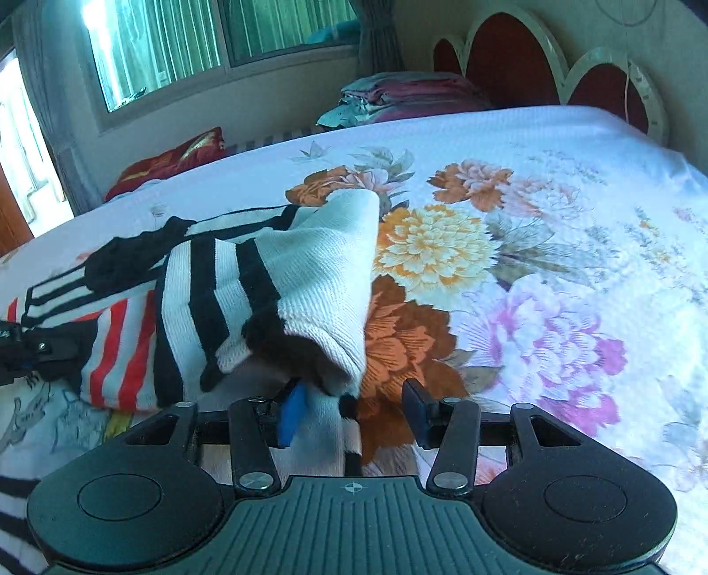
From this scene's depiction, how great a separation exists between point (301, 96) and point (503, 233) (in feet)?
5.575

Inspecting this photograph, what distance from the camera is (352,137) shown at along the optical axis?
1.474 feet

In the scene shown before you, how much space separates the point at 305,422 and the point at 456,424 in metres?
0.088

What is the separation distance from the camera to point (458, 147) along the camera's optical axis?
37.8 cm

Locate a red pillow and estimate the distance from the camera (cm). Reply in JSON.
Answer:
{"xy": [173, 159], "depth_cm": 129.5}

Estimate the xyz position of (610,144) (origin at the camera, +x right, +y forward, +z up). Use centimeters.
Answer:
(42.0, 36.5, 26.6)

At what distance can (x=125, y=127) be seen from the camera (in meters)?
1.309

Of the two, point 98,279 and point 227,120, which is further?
point 227,120

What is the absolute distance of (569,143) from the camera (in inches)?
14.53

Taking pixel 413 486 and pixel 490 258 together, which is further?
pixel 490 258

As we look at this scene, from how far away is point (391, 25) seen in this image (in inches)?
48.99

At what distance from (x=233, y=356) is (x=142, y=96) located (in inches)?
79.18

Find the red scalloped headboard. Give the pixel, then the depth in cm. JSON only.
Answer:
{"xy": [522, 58], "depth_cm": 81.1}

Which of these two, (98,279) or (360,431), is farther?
(98,279)

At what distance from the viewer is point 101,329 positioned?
20.4cm

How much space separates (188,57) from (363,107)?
1.345 meters

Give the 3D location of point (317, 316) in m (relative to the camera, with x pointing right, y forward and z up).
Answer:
(-0.014, 0.125, -0.004)

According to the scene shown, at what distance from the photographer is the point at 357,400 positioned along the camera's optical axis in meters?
0.161

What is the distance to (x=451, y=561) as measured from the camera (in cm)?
3.7

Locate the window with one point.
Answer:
(212, 40)

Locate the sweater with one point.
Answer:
[248,301]
